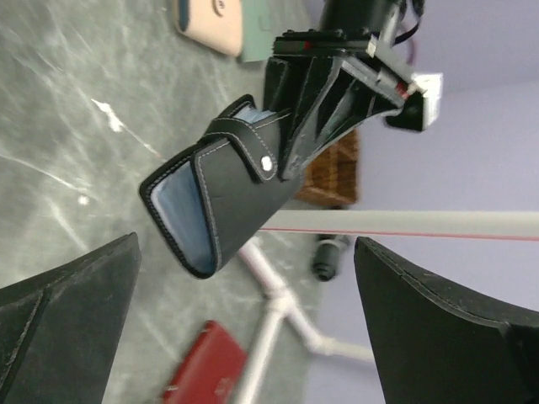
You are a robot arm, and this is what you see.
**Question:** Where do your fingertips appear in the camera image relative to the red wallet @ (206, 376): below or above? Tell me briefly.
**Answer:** In the camera image, the fingertips are above the red wallet @ (206, 376).

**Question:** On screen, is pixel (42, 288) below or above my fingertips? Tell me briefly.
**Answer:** Pixel (42, 288) appears below the fingertips in the picture.

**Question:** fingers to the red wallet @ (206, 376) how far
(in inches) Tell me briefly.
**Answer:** That's about 12.5 inches.

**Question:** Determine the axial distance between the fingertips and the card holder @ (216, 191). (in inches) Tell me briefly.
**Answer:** Something like 1.8 inches.

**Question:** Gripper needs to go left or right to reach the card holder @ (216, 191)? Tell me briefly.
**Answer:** Left!

